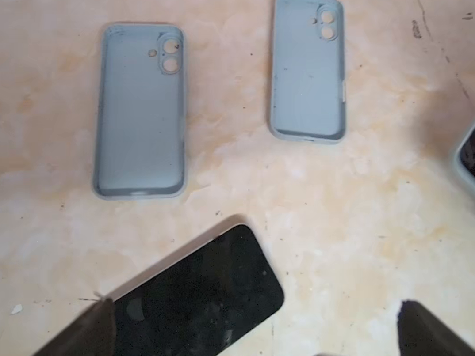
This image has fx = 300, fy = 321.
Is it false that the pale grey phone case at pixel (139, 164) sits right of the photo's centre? yes
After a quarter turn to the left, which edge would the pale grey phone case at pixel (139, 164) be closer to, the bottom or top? bottom
